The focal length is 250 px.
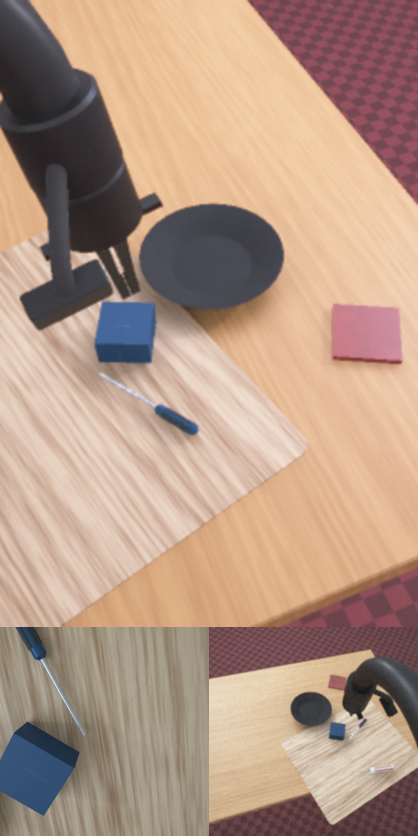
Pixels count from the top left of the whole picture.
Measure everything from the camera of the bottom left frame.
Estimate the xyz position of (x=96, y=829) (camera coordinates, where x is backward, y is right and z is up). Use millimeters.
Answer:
(-233, -8, -92)

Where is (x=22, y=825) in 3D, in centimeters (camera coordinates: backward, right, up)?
(-23.6, -8.0, -9.3)

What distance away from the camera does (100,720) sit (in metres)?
0.200

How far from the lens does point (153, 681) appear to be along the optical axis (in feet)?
0.621

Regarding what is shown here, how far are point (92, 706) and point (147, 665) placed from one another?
0.165 ft

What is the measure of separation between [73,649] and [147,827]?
167 mm

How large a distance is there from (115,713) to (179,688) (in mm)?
50

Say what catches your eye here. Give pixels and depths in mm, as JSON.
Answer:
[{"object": "block", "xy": [34, 768], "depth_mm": 182}, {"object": "screwdriver", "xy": [40, 655], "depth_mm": 175}]

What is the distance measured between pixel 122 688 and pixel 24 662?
7.9 centimetres

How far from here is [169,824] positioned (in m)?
0.228

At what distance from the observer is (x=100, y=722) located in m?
0.200

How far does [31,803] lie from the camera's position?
0.628 ft

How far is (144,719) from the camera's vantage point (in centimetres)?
19.8

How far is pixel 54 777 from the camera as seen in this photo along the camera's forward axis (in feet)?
0.601

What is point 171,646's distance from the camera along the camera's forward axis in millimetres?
181
